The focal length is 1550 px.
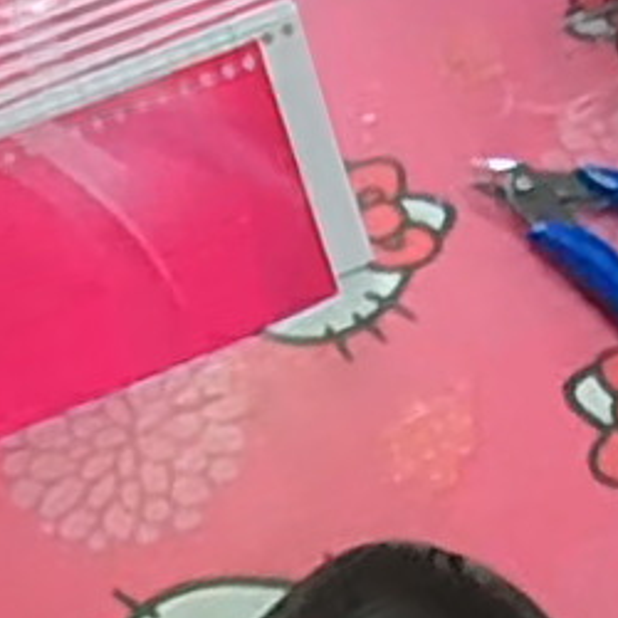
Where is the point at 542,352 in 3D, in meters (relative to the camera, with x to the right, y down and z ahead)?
(0.066, 0.012, 0.439)

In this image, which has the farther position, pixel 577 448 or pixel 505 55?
pixel 505 55

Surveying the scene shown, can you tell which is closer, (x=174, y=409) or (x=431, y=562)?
(x=431, y=562)

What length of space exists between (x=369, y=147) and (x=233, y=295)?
0.241 ft

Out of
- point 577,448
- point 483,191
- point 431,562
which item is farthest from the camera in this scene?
point 483,191

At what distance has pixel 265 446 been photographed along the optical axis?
43.0 cm

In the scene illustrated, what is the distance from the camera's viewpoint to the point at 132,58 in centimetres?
42.3

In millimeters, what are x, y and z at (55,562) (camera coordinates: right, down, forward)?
(-67, 67, 416)

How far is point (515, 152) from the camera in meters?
0.480

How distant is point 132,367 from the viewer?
0.442 metres

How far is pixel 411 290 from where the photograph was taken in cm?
45.5

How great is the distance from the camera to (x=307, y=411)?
0.435m

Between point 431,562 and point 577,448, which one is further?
point 577,448

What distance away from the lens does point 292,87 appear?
0.435 m

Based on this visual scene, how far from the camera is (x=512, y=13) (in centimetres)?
51.2

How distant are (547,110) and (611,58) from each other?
0.032m

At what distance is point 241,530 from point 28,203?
0.342 ft

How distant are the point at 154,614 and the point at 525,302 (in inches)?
5.39

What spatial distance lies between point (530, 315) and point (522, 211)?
3.5 centimetres

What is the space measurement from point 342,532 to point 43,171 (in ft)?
0.410

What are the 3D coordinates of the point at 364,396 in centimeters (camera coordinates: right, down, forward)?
(1.6, 2.5, 43.6)

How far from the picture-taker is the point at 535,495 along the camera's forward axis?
41.7cm

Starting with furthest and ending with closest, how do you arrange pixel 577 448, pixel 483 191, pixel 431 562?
pixel 483 191, pixel 577 448, pixel 431 562
